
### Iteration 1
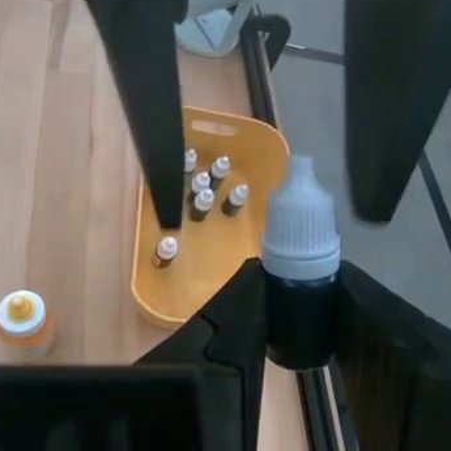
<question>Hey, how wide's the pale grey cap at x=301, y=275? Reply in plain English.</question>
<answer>The pale grey cap at x=301, y=275 is approximately 16 mm in width.</answer>

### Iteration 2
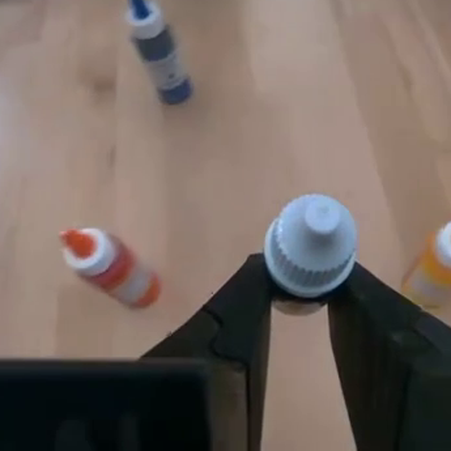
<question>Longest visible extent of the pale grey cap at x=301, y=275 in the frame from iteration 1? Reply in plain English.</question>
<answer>The longest side of the pale grey cap at x=301, y=275 in the frame from iteration 1 is approximately 28 mm.</answer>
